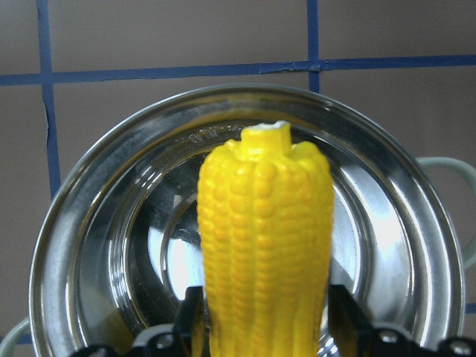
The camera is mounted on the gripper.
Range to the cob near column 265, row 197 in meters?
roughly 0.132 m
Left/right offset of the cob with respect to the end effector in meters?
left 0.002 m
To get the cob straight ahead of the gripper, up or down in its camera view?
up
